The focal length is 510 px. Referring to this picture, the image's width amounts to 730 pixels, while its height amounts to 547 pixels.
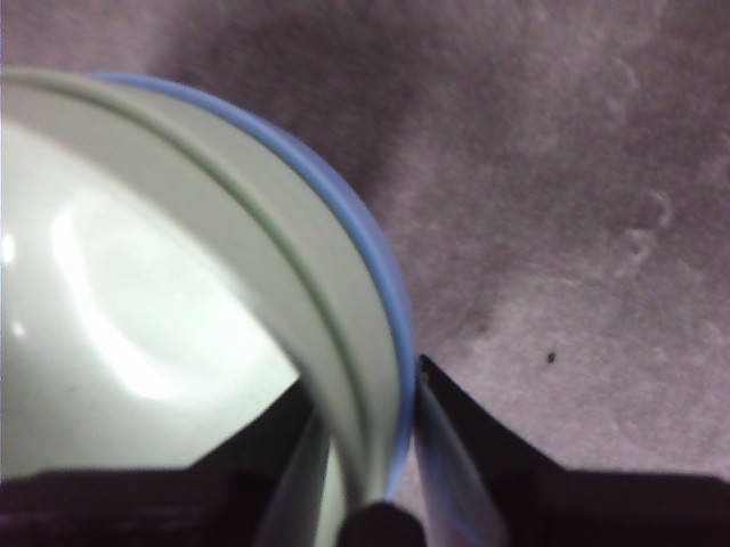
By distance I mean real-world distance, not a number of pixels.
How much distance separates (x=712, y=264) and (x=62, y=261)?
19.1cm

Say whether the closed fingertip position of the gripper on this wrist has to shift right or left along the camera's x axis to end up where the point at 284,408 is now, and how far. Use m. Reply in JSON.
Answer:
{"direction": "left", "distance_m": 0.017}

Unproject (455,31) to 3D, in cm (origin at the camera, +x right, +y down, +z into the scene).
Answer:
(2.4, -7.0, 15.1)

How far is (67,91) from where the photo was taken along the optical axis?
0.296ft

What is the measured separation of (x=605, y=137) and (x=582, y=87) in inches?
0.63

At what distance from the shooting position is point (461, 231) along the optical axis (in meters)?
0.164

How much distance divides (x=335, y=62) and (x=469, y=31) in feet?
0.132

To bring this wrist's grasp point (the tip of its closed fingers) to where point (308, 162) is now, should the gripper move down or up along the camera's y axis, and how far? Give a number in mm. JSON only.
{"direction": "up", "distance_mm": 51}

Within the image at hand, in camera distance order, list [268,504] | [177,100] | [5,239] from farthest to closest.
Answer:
1. [5,239]
2. [177,100]
3. [268,504]

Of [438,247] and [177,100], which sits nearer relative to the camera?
[177,100]

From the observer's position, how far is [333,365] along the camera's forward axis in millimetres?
94

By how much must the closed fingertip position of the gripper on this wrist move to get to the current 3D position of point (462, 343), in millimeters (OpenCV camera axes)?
(30, -2, 39)

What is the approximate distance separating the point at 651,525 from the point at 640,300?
0.122m

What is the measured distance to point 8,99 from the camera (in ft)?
0.281

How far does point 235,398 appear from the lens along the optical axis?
0.159 metres

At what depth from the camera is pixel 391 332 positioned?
0.407ft

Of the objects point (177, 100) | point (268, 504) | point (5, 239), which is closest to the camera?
point (268, 504)

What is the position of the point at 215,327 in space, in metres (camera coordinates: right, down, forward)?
(-0.048, 0.017, 0.156)

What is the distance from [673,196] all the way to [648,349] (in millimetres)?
48

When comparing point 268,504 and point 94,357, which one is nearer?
point 268,504

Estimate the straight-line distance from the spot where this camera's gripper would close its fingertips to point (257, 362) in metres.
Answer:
0.043

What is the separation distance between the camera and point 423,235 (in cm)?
16.6

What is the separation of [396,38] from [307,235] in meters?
0.085

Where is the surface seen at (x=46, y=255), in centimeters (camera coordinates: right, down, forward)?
(-9.2, -0.5, 14.6)

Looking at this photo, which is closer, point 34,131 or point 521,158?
point 34,131

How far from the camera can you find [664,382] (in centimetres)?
16.6

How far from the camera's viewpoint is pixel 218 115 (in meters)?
0.114
